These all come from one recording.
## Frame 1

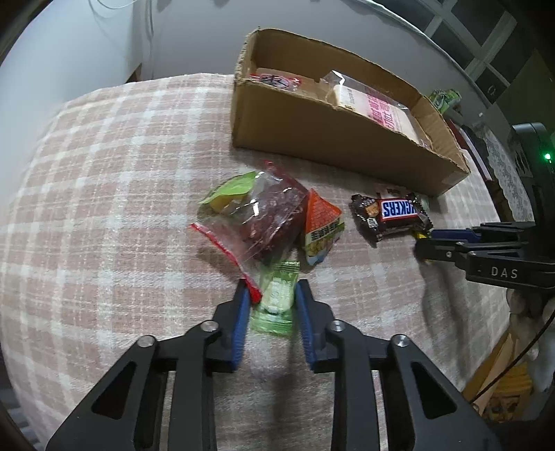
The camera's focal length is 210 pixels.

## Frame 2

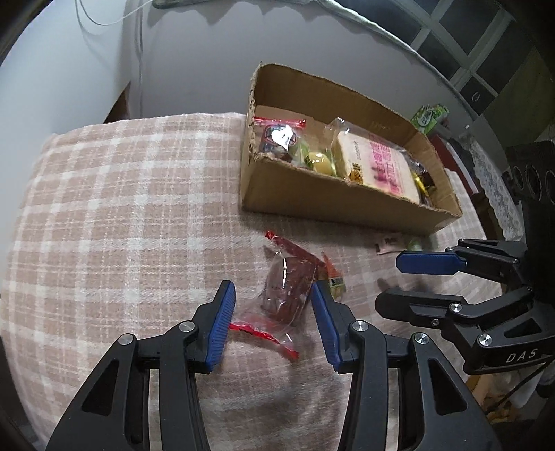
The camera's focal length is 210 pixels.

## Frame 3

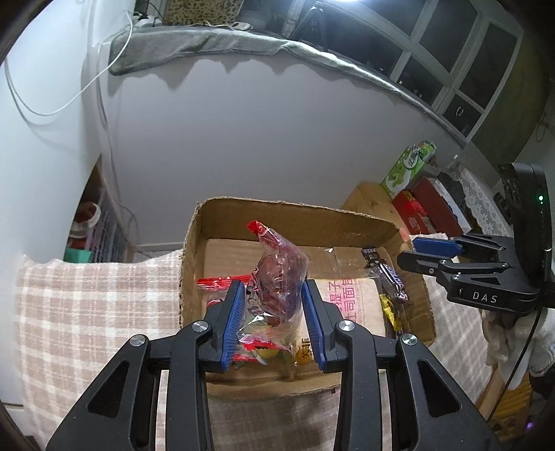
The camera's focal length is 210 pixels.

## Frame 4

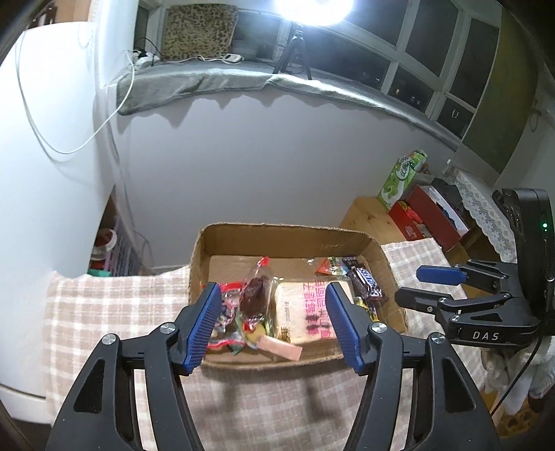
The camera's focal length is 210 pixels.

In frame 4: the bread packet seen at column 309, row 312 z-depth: 23.0 cm
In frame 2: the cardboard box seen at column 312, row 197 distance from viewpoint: 15.0 cm
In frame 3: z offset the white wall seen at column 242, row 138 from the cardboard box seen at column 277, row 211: 34.6 cm
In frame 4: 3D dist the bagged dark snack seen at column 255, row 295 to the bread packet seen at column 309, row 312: 6.8 cm
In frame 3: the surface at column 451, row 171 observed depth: 89.6 cm
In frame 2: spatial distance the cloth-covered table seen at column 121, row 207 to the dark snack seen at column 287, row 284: 14.2 cm
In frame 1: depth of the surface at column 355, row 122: 12.4 cm
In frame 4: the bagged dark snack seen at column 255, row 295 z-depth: 21.1 cm
